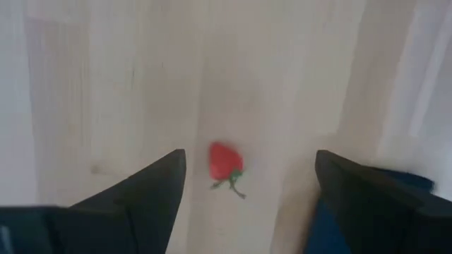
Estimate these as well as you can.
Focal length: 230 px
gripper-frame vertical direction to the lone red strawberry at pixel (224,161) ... down
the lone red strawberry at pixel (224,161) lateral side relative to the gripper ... left
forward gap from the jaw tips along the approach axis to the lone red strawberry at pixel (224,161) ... 7.9 cm
